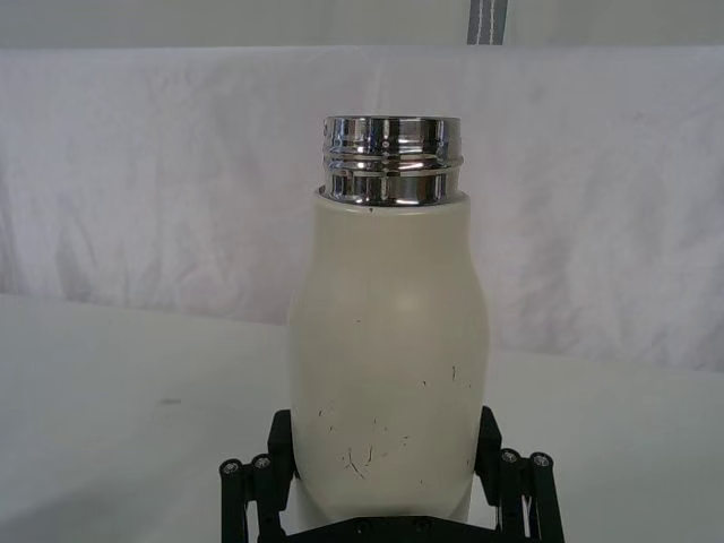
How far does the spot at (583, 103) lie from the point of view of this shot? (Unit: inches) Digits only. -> 17.6
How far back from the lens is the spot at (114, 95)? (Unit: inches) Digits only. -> 21.3
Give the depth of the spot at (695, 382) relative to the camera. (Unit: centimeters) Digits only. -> 42.1
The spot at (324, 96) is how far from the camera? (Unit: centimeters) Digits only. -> 48.8
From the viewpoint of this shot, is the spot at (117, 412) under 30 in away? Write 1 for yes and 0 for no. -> 1
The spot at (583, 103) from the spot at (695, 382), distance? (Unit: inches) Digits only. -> 11.6
